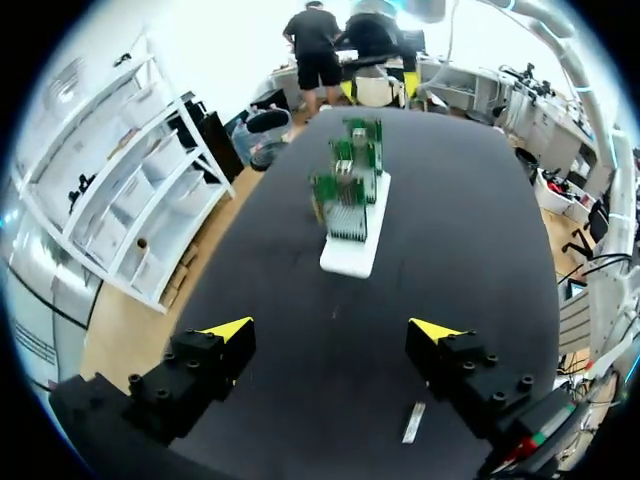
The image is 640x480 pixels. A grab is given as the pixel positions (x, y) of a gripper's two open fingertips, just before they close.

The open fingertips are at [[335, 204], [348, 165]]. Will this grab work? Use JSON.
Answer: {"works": true}

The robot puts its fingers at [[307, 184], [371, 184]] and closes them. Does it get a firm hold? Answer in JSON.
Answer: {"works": true}

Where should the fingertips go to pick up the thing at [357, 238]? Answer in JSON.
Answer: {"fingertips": [[307, 182], [372, 188]]}

